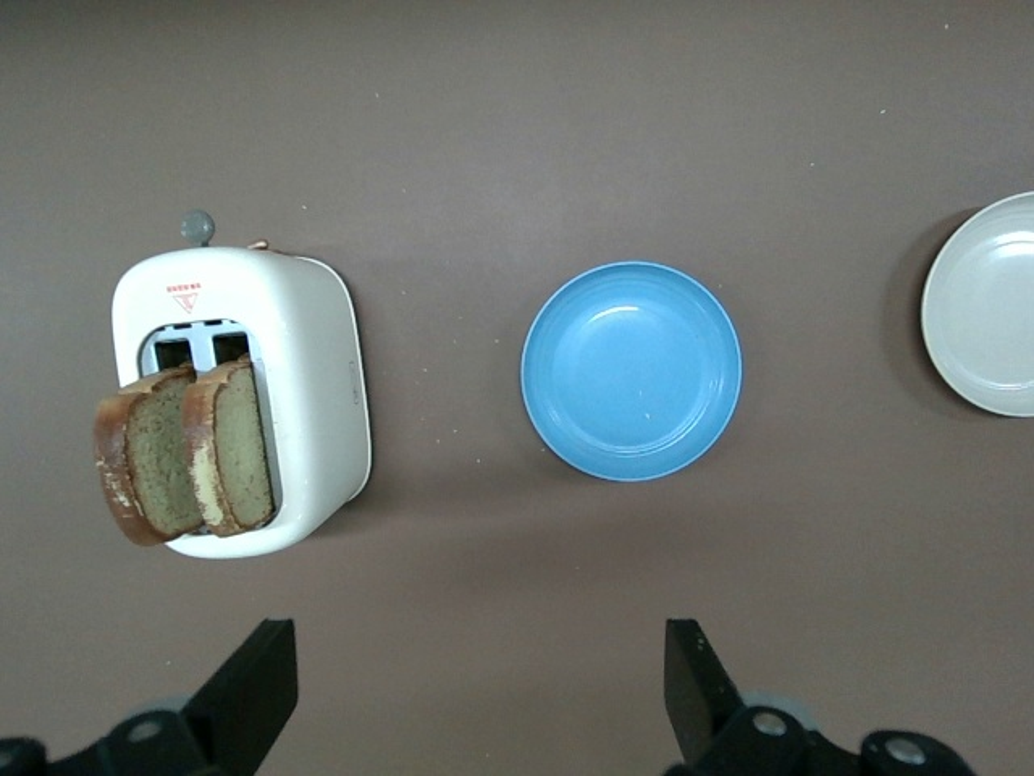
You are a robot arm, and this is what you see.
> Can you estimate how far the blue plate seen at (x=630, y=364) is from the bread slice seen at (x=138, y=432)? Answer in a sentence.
The 3D distance between the bread slice seen at (x=138, y=432) and the blue plate seen at (x=630, y=364) comes to 39.3 cm.
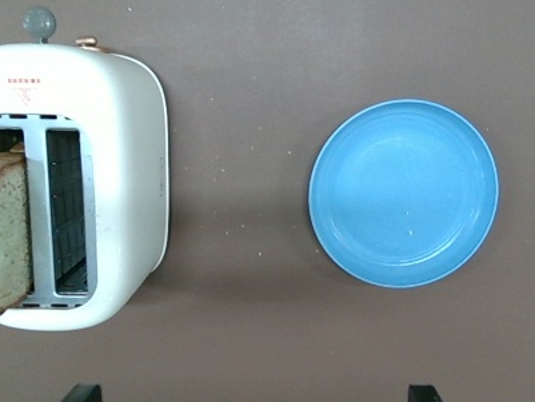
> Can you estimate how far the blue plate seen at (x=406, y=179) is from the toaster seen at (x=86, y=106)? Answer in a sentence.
The 3D distance between the toaster seen at (x=86, y=106) and the blue plate seen at (x=406, y=179) comes to 32.7 cm.
